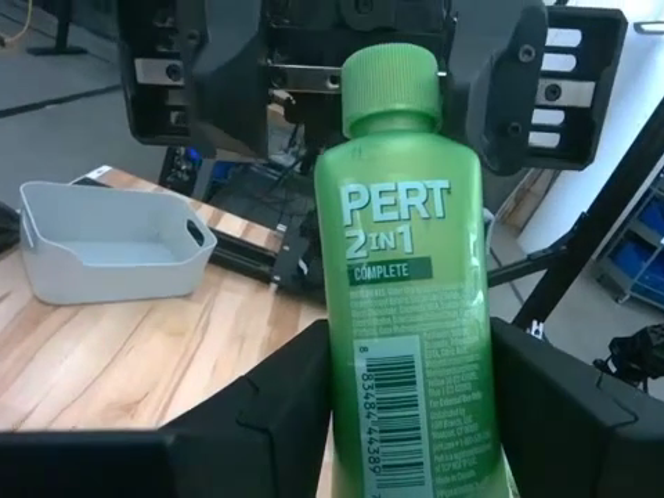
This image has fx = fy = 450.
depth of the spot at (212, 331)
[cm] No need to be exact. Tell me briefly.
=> From the lens, the spot at (212, 331) is about 57 cm away.
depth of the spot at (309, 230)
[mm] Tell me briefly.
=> The spot at (309, 230) appears at a camera distance of 739 mm.
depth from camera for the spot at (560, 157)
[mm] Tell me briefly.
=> Looking through the camera, the spot at (560, 157) is about 170 mm away.
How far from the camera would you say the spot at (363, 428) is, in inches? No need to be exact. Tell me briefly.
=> The spot at (363, 428) sits 3 in from the camera.
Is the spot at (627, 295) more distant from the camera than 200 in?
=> no
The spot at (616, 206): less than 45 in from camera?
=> yes
